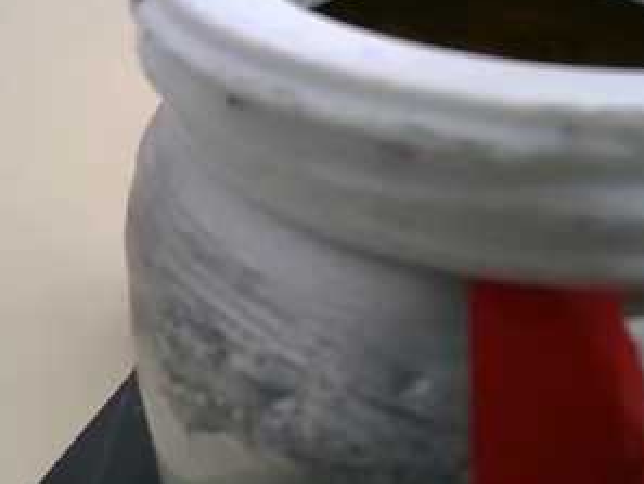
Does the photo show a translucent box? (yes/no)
no
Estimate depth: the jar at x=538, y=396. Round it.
5 cm
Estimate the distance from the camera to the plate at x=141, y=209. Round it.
can't see any plate
